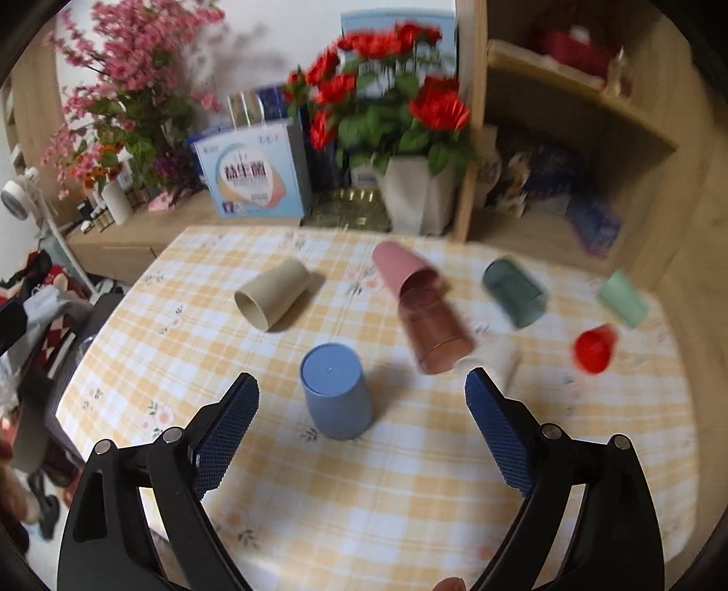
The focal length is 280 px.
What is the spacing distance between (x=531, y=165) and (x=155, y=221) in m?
1.16

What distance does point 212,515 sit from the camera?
214 millimetres

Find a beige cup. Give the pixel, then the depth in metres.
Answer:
(272, 294), 0.360 metres

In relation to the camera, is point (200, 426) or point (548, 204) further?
point (548, 204)

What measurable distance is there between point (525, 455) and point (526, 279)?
0.35 m

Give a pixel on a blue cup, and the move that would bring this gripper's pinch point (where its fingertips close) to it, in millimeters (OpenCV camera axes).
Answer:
(336, 391), offset (-19, 34, 86)

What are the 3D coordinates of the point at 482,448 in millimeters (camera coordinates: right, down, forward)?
(137, 162, 259)

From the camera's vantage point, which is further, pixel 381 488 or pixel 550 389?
pixel 550 389

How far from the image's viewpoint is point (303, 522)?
21.8 cm

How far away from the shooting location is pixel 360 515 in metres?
0.22

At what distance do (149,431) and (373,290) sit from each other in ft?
1.32

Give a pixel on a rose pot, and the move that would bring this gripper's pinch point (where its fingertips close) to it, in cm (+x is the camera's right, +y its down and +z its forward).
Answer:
[416, 196], offset (10.0, -22.4, 33.5)

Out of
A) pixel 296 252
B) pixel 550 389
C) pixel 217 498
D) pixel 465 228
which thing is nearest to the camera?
pixel 217 498

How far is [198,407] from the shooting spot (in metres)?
0.31

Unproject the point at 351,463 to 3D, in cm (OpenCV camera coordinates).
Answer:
(-0.8, 17.0, 26.4)

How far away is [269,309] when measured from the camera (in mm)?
354

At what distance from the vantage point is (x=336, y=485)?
0.25 metres

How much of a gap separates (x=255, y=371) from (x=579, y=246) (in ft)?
2.46

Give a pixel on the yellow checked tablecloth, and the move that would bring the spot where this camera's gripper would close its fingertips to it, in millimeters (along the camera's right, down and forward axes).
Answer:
[346,491], offset (-14, 158, 112)

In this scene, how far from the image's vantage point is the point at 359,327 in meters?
0.39

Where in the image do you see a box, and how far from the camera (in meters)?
(255, 175), 0.582 meters

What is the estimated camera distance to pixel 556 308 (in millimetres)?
384
